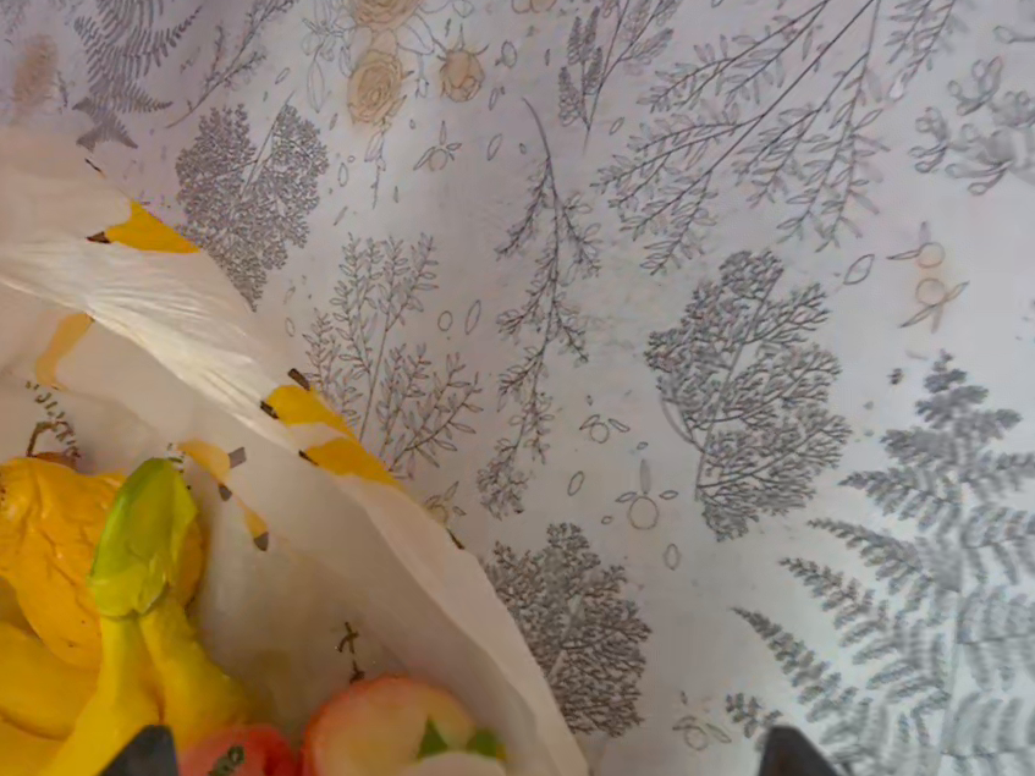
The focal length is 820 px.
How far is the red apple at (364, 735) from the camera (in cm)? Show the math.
Real size ~ 4.8 cm
Opposite edges: (302, 751), (467, 710)
Size in pixels = sqrt((467 - 302)**2 + (751 - 710)**2) = 170 px
Distance = focal length * real size / size in pixels = 820 * 4.8 / 170 = 23.2 cm
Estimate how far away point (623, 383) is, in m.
0.251
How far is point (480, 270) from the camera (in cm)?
28.3
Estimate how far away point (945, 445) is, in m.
0.205
